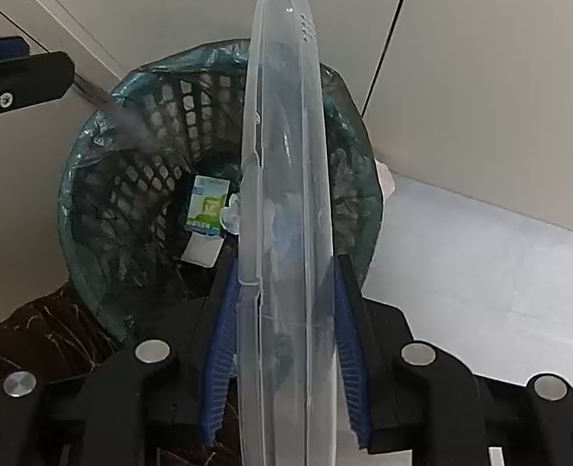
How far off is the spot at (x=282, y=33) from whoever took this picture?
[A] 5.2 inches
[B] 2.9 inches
[A]
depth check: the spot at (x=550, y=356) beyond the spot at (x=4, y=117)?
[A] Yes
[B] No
[A]
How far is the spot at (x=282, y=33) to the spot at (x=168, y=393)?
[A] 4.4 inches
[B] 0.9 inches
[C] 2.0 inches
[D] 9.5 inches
[A]
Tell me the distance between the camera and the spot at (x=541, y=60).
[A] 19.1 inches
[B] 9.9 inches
[B]
